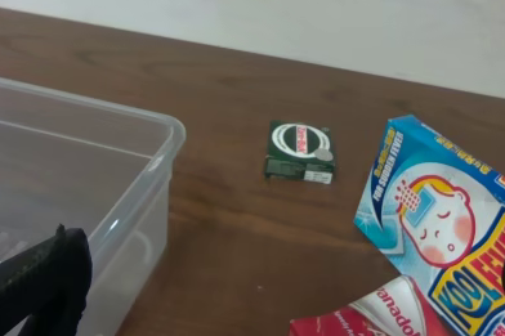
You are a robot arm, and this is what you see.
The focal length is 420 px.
Along the approach direction, how far is the packet near column 390, row 319 past the fingertips? Roughly is fine. Write numbers in words.
ninety-three millimetres

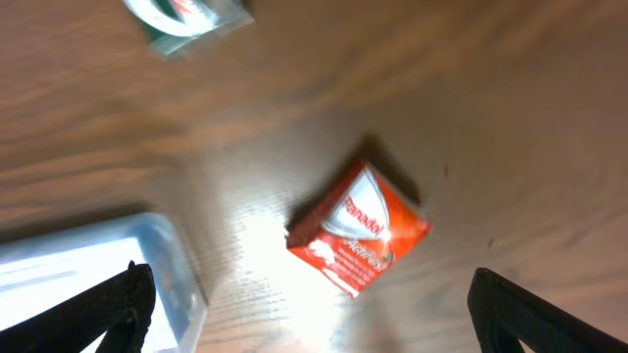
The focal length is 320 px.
Along the approach direction, how far is the packet near column 360, row 229 past the fingertips? Roughly is fine. Write numbers in words.
one hundred fifteen millimetres

